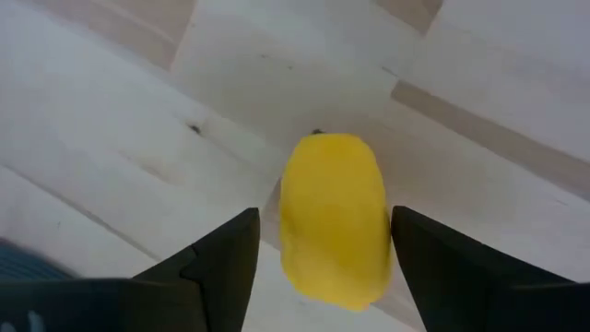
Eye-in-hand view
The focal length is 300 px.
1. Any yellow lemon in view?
Yes
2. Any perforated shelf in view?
No
